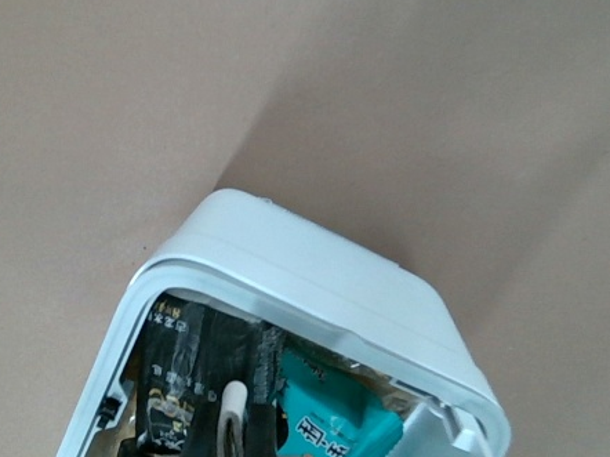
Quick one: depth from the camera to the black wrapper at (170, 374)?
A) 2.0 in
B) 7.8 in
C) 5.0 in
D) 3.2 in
B
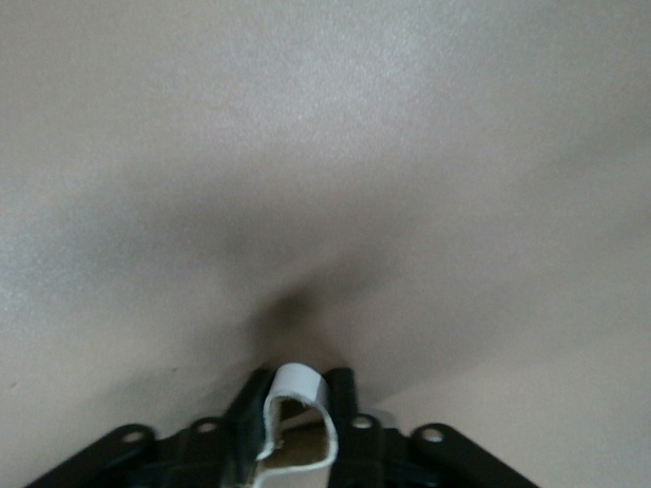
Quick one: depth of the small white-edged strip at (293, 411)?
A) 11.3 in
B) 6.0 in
B
